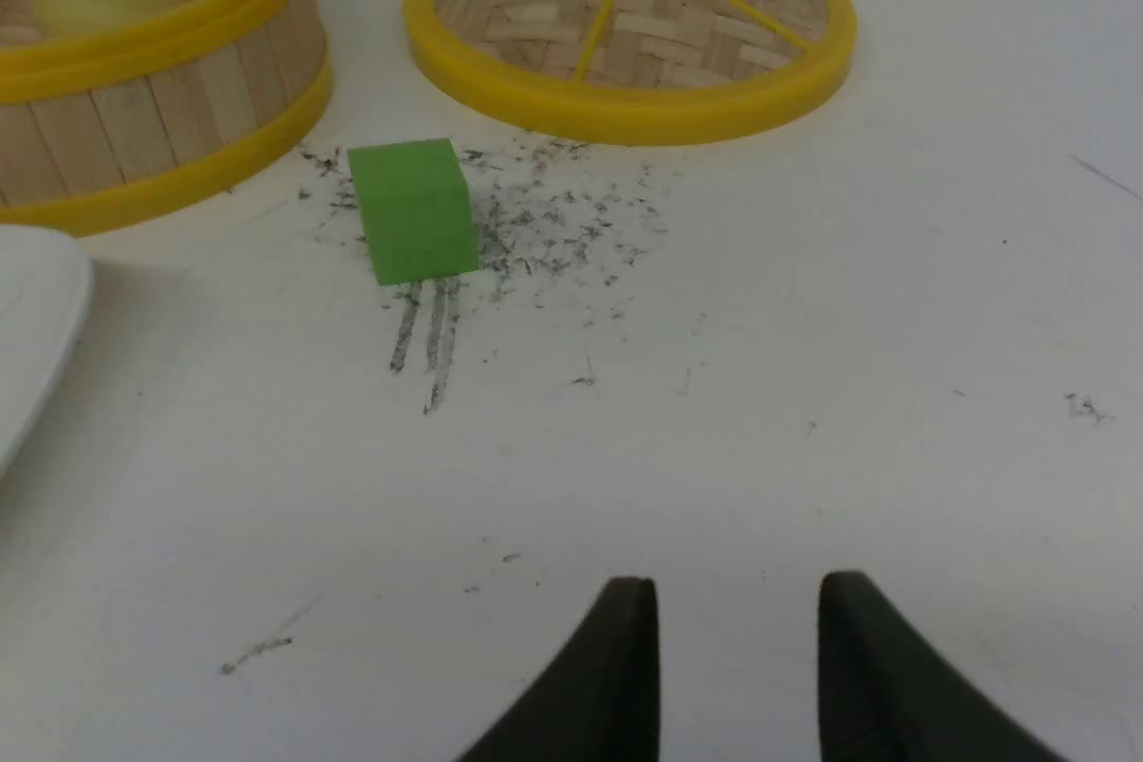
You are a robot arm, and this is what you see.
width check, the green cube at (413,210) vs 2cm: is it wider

Yep.

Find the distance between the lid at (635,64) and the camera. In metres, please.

0.434m.

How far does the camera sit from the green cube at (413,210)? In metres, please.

0.317m.

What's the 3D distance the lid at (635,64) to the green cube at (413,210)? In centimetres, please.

16.2cm.

